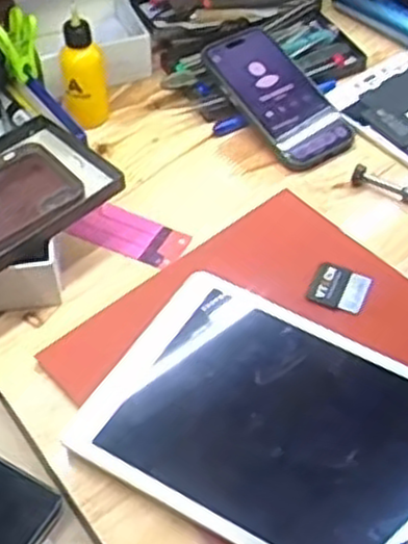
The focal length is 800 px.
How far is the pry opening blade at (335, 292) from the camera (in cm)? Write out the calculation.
Endpoints: (312, 279), (366, 299)
Real span ~ 4.3 cm
Span in the image = sqrt((366 - 312)**2 + (299 - 279)**2) = 58 px
Depth = focal length * real span / span in the image = 800 * 4.3 / 58 = 59.3 cm
